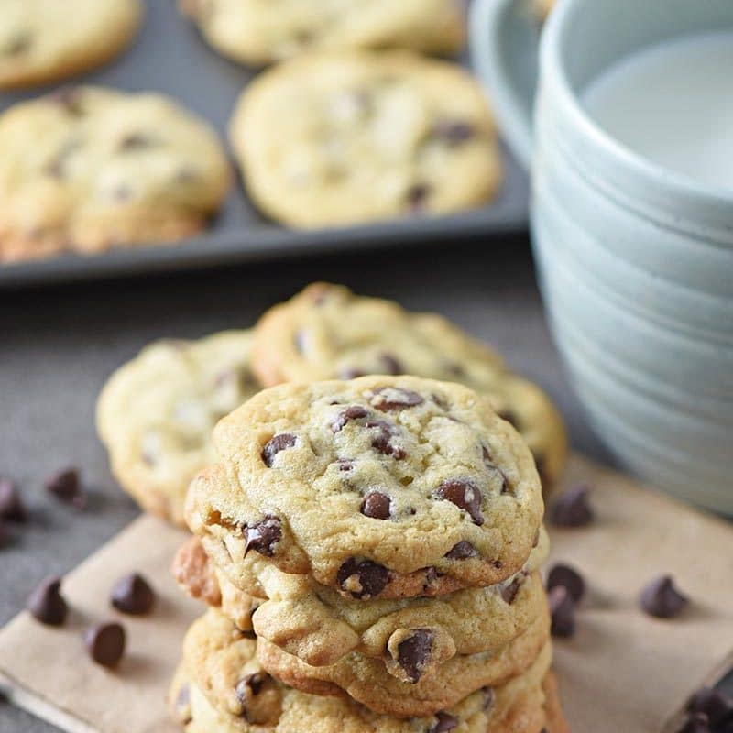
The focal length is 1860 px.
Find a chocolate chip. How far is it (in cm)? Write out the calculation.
Location: (415, 652)
Edges: (407, 677), (424, 629)
Apparent span = sqrt((424 - 407)**2 + (677 - 629)**2) = 51 px
Real span ~ 1.0 cm
Distance from the camera = focal length * real span / apparent span = 1860 * 1.0 / 51 = 36.5 cm
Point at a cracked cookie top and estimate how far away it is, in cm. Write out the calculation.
Location: (371, 486)
Edges: (201, 475), (541, 500)
Apparent span = sqrt((541 - 201)**2 + (500 - 475)**2) = 341 px
Real span ~ 7.0 cm
Distance from the camera = focal length * real span / apparent span = 1860 * 7.0 / 341 = 38.2 cm
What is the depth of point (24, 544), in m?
0.48
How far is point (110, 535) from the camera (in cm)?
49.0
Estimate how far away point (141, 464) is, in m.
0.48
